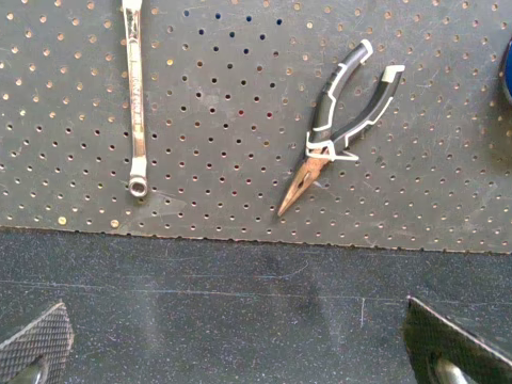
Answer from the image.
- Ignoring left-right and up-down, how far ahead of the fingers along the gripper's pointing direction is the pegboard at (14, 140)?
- To be level with the pegboard, the gripper must still advance 22.1 centimeters.
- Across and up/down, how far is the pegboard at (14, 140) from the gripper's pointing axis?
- Aligning the claw with the pegboard at (14, 140) in the gripper's own frame takes 21.2 centimeters to the left and 2.4 centimeters down.
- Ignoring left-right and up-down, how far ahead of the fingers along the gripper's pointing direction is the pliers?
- To be level with the pliers, the gripper must still advance 23.2 centimeters.
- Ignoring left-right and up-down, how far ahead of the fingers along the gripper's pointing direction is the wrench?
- To be level with the wrench, the gripper must still advance 23.0 centimeters.
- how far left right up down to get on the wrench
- The end effector points straight at the wrench after shifting 9.4 centimeters to the left and 5.5 centimeters up.
